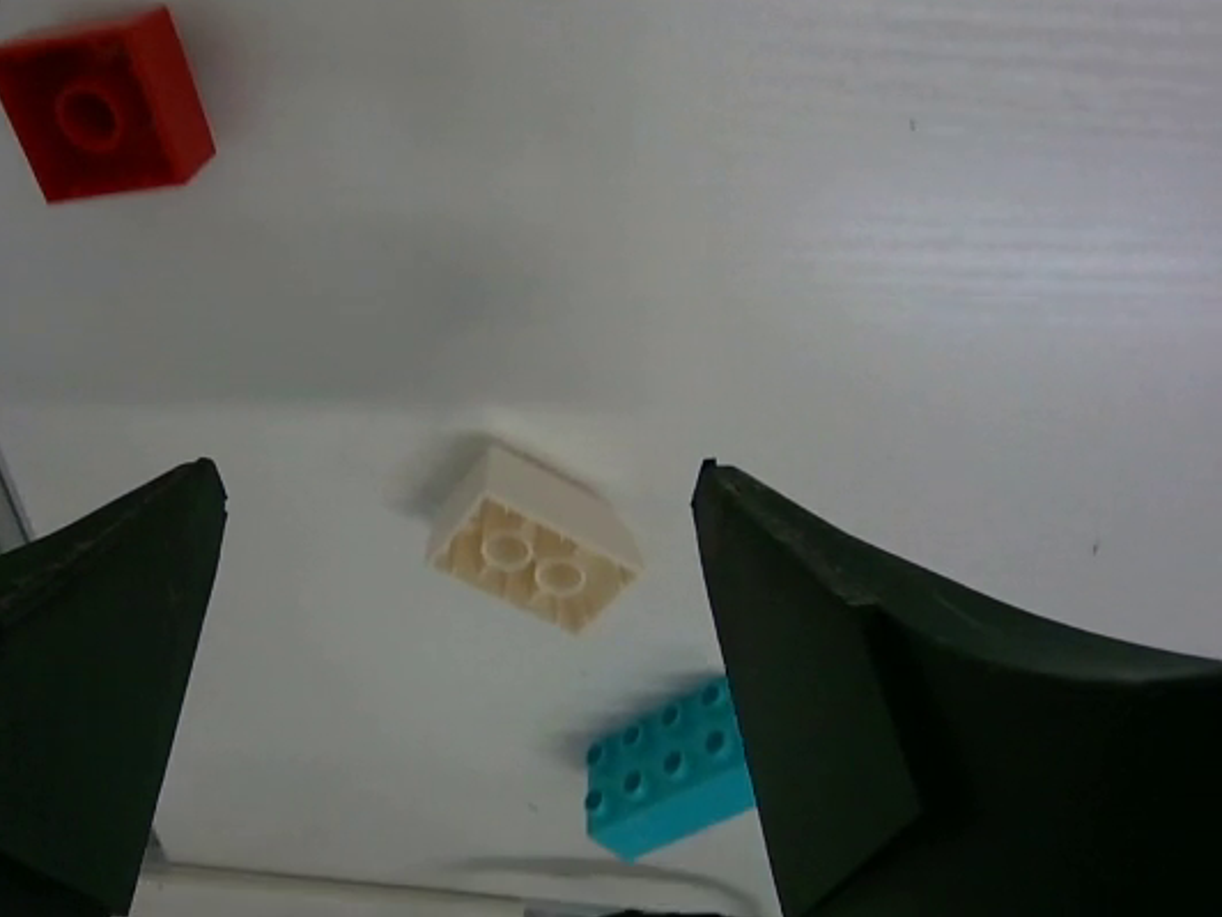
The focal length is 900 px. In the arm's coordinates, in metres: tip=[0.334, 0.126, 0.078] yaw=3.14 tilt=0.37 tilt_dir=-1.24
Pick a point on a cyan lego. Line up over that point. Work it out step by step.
Cyan lego: pixel (667, 777)
Going straight down, the gripper lands at: (504, 296)
Offset right in the picture ≈ 0.049 m
Offset up in the picture ≈ -0.146 m
Picture right, in the arm's axes = (cos(yaw), sin(yaw)) = (cos(3.14), sin(3.14)) = (-1.000, 0.002)
Picture up, in the arm's axes = (-sin(yaw), cos(yaw)) = (-0.002, -1.000)
Move = offset right × picture right + offset up × picture up = 0.049 × (-1.000, 0.002) + (-0.146) × (-0.002, -1.000) = (-0.049, 0.146) m
Target = tip + move = (0.334, 0.126) + (-0.049, 0.146) = (0.285, 0.272) m
Distance to move = √((-0.049)² + 0.146²) = 0.154 m
Lined up already (within 0.02 m)? 0.154 ≥ 0.02, so no
